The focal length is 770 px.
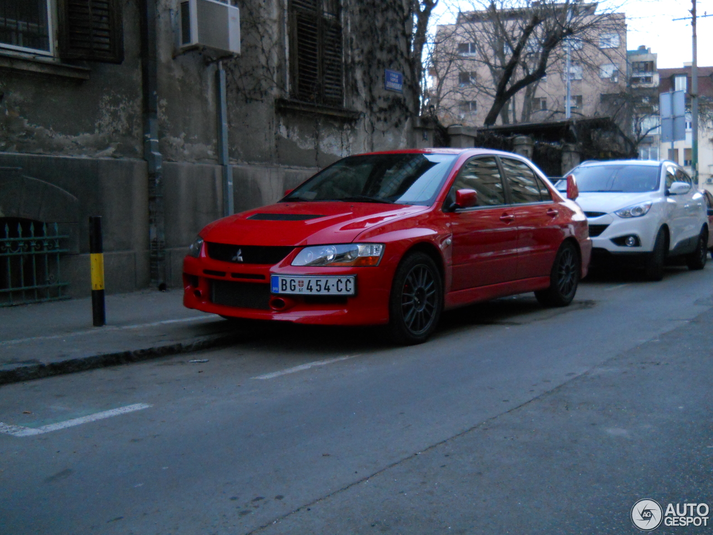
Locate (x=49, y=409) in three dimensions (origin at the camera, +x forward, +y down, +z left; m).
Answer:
(4.57, 0.85, 1.83)

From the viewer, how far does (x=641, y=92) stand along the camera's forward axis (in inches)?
1811

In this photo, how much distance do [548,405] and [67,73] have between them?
6.50 meters

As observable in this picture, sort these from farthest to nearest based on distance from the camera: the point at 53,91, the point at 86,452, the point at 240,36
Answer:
the point at 240,36
the point at 53,91
the point at 86,452

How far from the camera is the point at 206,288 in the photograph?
636 centimetres

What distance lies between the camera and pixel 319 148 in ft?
41.1

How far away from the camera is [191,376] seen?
5.42m

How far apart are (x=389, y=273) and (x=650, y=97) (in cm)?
4398

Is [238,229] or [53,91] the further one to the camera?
[53,91]

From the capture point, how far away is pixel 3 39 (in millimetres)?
8141

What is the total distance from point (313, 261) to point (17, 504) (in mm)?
3038

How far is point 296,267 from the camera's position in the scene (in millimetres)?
5824

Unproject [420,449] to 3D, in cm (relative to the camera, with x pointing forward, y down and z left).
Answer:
(375, 89, -31)

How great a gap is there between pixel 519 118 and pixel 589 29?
31.0m

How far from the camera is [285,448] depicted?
380cm

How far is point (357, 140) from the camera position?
1352cm

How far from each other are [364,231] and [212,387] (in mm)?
1699

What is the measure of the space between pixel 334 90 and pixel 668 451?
10.1 meters

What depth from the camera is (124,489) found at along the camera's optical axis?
3316 mm

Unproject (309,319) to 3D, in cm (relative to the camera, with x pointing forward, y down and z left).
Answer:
(580, 39, 35)

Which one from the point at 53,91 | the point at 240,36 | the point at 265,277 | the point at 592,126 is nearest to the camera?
the point at 265,277

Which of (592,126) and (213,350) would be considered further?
(592,126)
